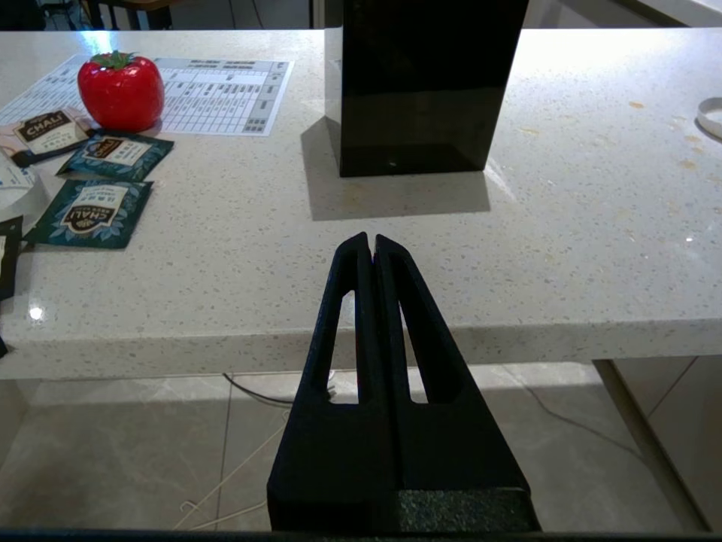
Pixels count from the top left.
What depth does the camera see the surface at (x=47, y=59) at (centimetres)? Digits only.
62.5
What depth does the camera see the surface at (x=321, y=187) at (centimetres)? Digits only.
42.3
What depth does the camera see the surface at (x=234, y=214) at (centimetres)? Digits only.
38.8
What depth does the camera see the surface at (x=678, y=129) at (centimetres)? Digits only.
54.1
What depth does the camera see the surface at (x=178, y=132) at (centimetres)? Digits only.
48.5
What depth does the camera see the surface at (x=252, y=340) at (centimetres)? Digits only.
30.2
